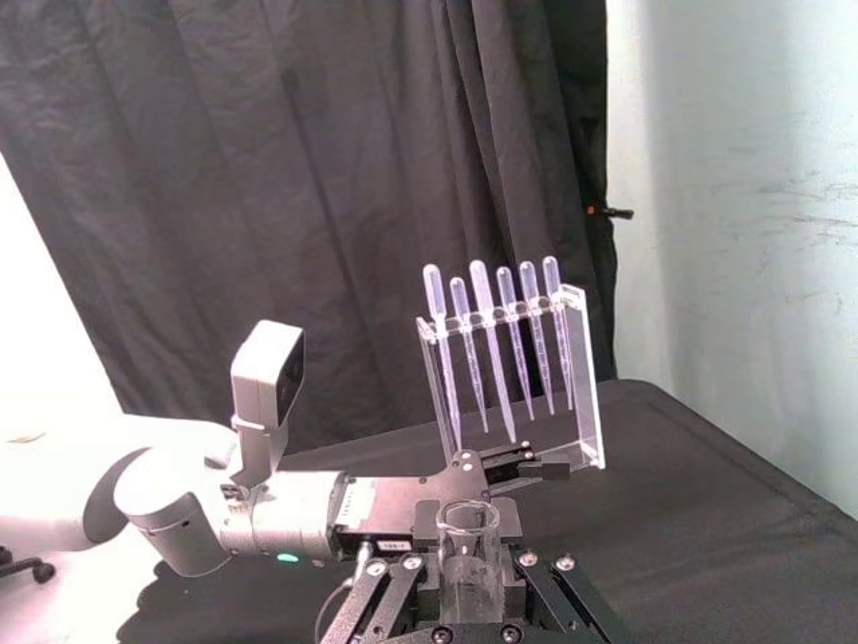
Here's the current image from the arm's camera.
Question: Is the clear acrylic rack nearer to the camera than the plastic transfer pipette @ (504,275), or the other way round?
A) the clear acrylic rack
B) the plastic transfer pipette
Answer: B

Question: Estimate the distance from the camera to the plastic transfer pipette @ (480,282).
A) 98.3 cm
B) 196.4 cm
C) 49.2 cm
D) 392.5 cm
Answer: C

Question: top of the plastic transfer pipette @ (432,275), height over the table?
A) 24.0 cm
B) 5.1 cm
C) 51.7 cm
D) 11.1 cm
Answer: A

